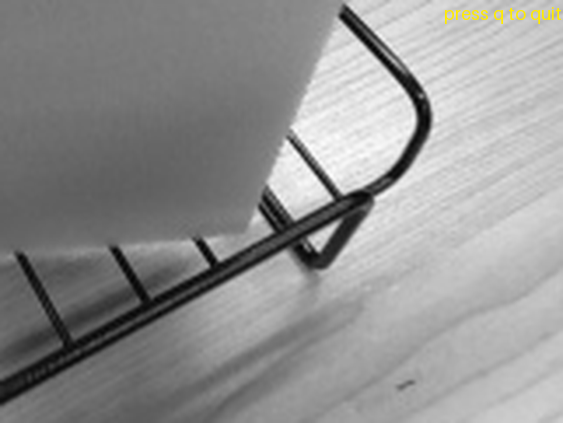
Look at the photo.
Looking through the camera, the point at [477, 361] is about 8.2 in away.
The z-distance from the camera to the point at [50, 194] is 5.2 in.
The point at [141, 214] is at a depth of 5.7 in.
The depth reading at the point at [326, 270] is 8.2 in.
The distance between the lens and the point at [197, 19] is 4.0 in.
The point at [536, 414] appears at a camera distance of 8.1 in.
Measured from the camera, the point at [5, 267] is 7.3 in away.
